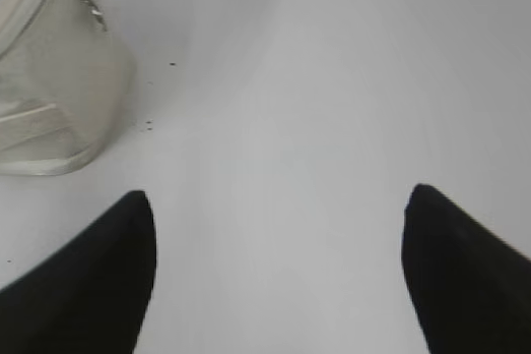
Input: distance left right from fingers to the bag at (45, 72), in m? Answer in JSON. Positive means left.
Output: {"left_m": 0.15}
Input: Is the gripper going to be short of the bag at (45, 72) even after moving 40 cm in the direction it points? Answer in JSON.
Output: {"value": false}
